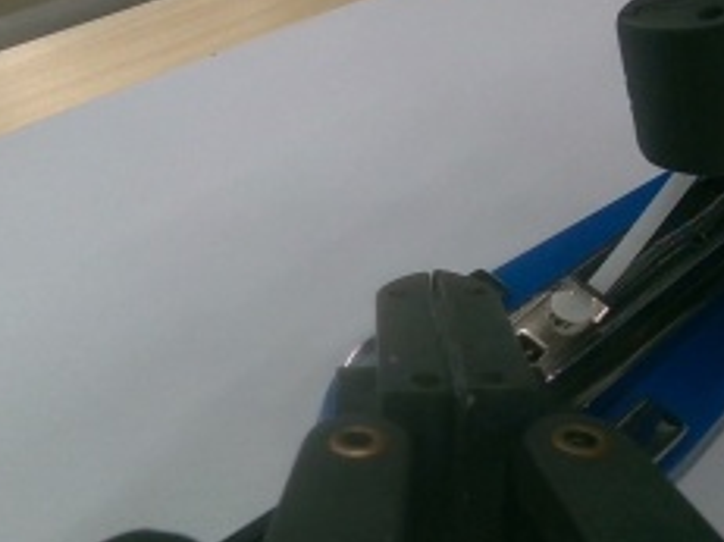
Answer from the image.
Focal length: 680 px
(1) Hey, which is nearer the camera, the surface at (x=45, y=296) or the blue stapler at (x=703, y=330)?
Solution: blue stapler at (x=703, y=330)
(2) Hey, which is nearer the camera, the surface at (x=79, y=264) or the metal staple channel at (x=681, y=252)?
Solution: metal staple channel at (x=681, y=252)
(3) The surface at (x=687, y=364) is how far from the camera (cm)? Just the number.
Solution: 13.3
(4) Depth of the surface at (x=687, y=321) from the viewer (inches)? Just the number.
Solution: 5.2
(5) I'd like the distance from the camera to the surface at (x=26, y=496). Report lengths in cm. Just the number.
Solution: 13.0
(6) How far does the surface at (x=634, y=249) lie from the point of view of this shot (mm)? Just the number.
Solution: 123
